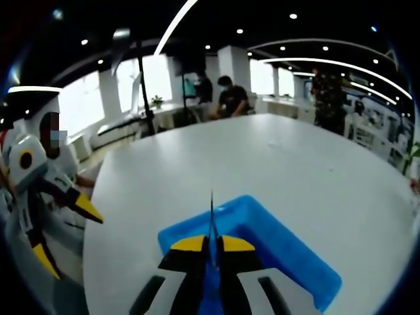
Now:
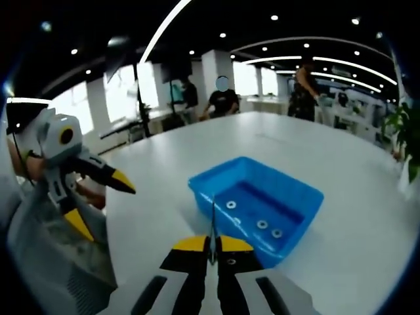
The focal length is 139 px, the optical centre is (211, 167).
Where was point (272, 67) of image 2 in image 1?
[290, 68]
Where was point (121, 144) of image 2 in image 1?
[131, 134]
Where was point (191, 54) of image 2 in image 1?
[207, 48]
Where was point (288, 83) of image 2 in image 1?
[305, 86]
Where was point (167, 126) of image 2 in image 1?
[177, 121]
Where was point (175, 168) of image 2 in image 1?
[164, 184]
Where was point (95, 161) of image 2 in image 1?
[61, 182]
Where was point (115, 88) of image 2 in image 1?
[127, 79]
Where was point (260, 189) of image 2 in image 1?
[262, 239]
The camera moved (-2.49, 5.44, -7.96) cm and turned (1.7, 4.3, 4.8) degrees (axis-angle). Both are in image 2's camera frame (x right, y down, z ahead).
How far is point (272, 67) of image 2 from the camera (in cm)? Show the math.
Same point in image 1: (290, 68)
Lens distortion: too large to triangulate
Depth by eye ≈ 452.9 cm
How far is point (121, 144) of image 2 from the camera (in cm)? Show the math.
Same point in image 1: (131, 134)
Lens distortion: too large to triangulate
Depth by eye ≈ 355.2 cm
